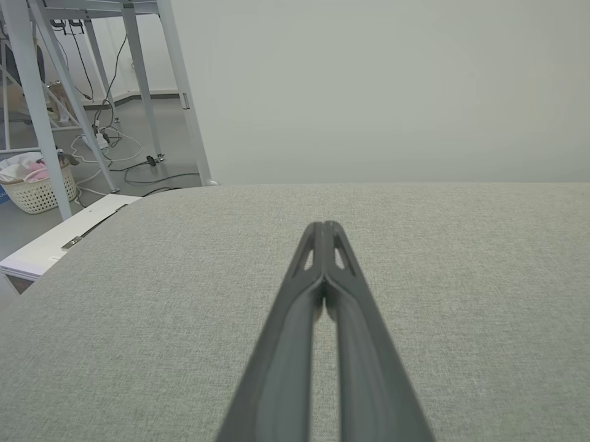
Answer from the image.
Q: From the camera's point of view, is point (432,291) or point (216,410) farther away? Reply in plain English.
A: Point (432,291) is the more distant one.
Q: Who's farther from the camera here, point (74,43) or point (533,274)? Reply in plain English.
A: Point (74,43) is the more distant one.
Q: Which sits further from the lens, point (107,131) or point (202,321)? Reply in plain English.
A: I'd go with point (107,131).
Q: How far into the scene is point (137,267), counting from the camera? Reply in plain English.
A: Maybe 333 mm.
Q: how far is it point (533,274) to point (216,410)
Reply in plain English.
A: Around 289 mm.
